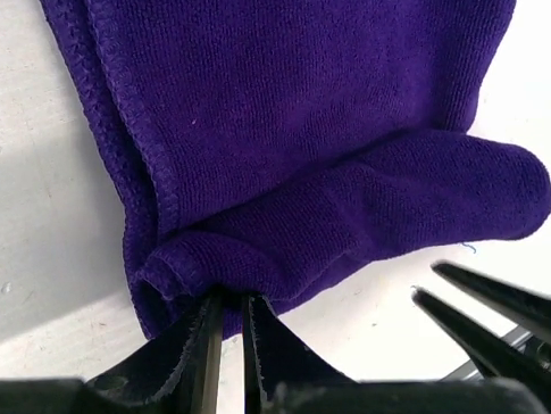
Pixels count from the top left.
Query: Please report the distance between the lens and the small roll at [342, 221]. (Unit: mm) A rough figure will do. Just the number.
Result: 154
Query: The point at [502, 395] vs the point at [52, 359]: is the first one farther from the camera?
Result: Nope
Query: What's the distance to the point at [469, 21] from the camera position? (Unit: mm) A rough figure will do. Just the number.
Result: 157
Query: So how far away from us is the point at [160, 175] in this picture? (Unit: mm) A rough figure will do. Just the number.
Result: 124
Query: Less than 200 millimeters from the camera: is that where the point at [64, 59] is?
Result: Yep
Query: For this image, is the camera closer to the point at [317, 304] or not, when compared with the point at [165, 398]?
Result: Nope
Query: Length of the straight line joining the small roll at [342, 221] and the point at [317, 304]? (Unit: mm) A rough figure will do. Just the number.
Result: 75
